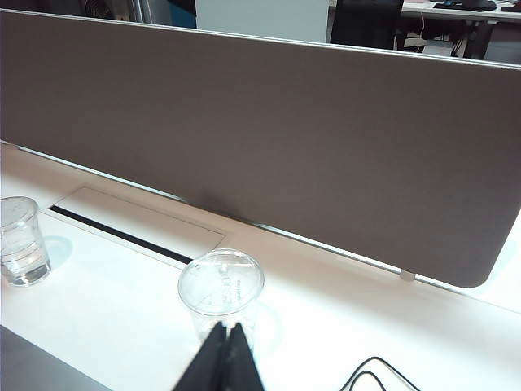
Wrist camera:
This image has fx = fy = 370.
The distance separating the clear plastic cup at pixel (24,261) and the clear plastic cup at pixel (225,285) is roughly 36.3 centimeters.
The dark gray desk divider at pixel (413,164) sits 48.7 centimeters from the camera.
